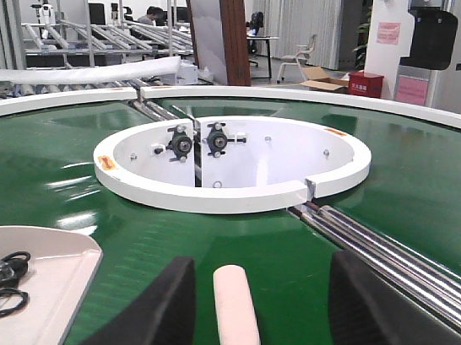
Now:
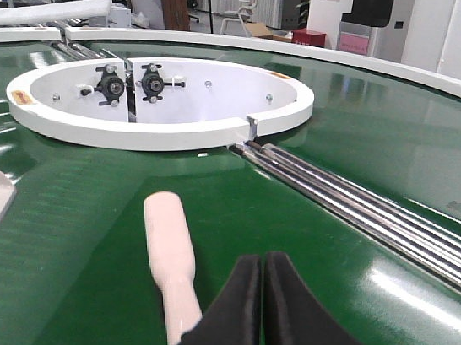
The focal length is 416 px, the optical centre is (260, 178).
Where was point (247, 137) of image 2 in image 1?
[306, 198]
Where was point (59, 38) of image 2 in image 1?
[135, 97]
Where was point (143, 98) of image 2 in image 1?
[208, 153]
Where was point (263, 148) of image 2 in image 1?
[321, 209]
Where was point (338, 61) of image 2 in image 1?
[395, 111]
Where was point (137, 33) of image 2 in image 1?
[203, 90]
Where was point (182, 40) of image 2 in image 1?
[244, 94]
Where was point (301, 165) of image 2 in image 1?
[358, 229]
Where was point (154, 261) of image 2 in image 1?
[223, 338]
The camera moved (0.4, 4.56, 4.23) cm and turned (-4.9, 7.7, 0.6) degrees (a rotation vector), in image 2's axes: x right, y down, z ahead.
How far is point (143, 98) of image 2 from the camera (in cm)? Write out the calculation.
Match in image 1: (208, 153)
Lens distortion: small
Without the rotation = (208, 153) rotated by (4.9, -7.7, -0.6) degrees = (149, 117)
Disparity in y = 117 − 98 = 19 px
Pixels from centre = 117 − 178 = -61 px
Depth = (focal length × move down − pixels from centre × move ahead) / disparity = (416 × 4.56 − (-61) × 4.23) / 19 = (1896.96 − (-258.03)) / 19 = 2154.99 / 19 = 113.4 cm
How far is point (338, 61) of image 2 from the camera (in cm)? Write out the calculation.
Match in image 1: (395, 111)
Lens distortion: small
Without the rotation = (395, 111) rotated by (4.9, -7.7, -0.6) degrees = (336, 76)
Disparity in y = 76 − 61 = 15 px
Pixels from centre = 76 − 178 = -102 px
Depth = (focal length × move down − pixels from centre × move ahead) / disparity = (416 × 4.56 − (-102) × 4.23) / 15 = (1896.96 − (-431.46)) / 15 = 2328.42 / 15 = 155.2 cm
